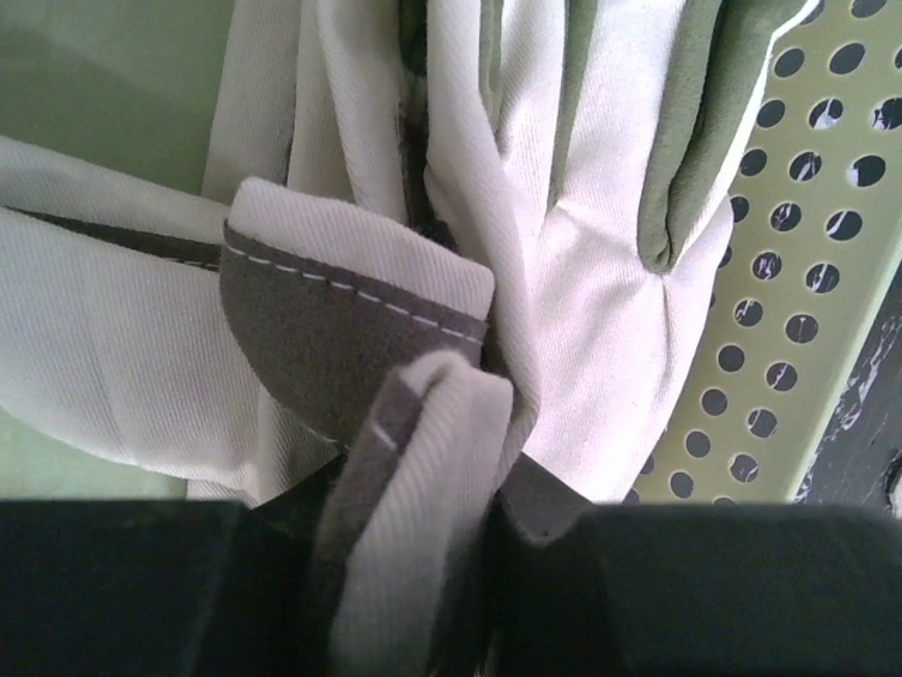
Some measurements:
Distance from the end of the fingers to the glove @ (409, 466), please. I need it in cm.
Around 8.7 centimeters
